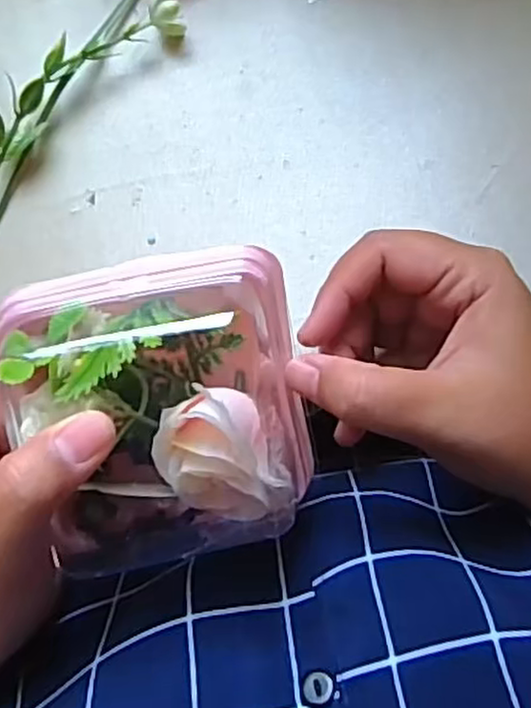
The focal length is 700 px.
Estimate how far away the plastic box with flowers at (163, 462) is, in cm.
22.0
